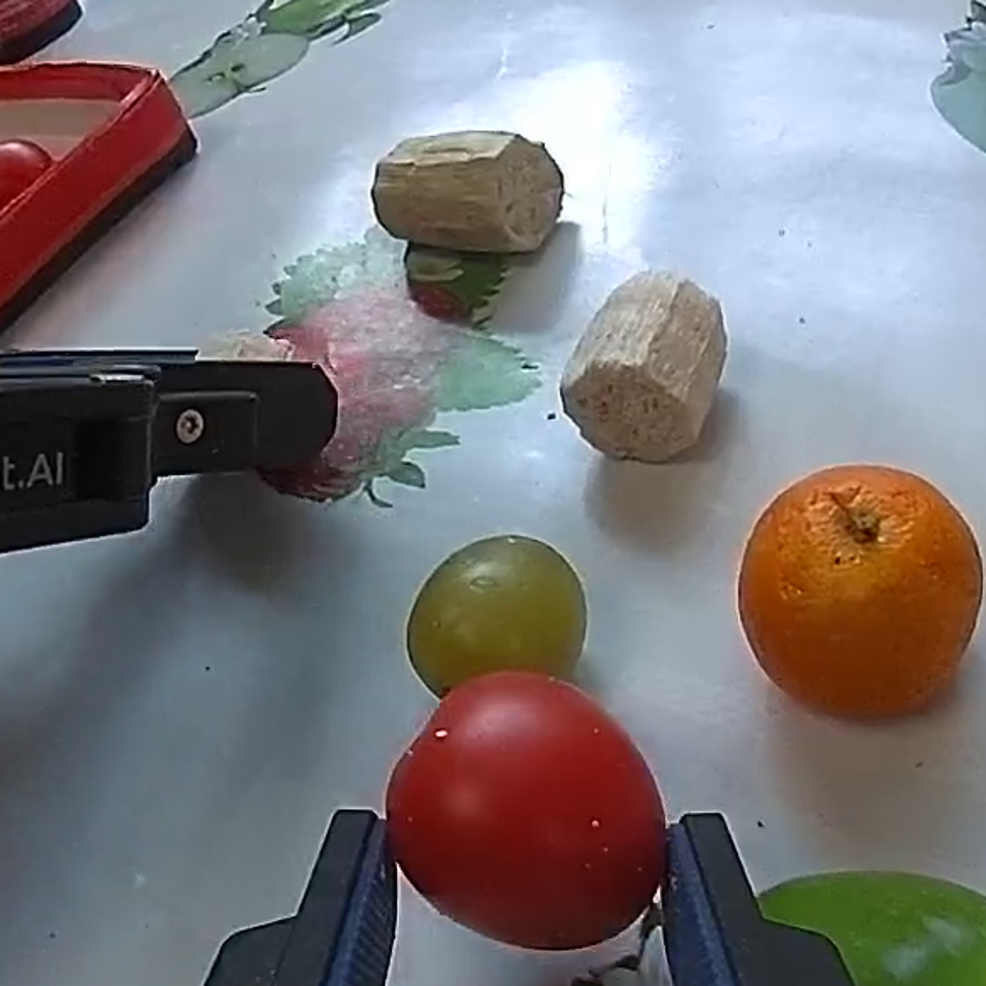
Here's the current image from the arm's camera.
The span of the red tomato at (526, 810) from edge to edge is 3.1 centimetres.
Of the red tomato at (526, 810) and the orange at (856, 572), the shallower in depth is the red tomato.
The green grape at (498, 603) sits 14.8 centimetres from the camera.
